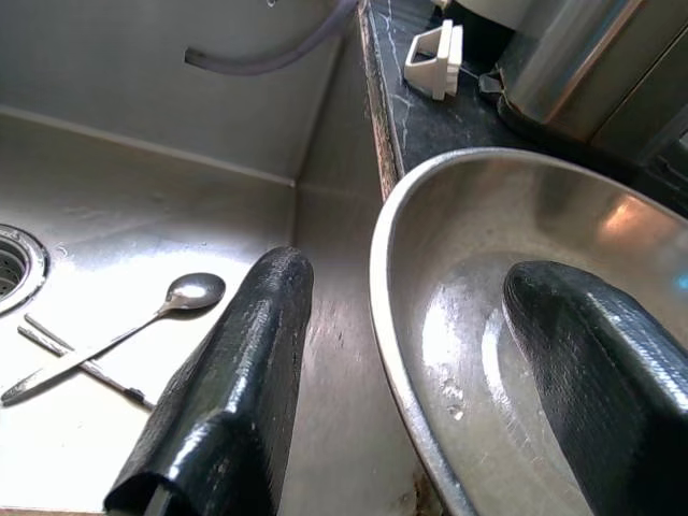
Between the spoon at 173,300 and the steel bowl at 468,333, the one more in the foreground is the steel bowl.
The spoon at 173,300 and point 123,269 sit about 60 millimetres from each other.
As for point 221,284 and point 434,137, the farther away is point 221,284.
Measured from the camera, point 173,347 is 370 millimetres away.
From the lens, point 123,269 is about 401 millimetres away.
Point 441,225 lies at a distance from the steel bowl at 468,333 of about 39 millimetres.
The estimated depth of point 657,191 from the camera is 296 millimetres.
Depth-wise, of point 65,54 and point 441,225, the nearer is point 441,225.
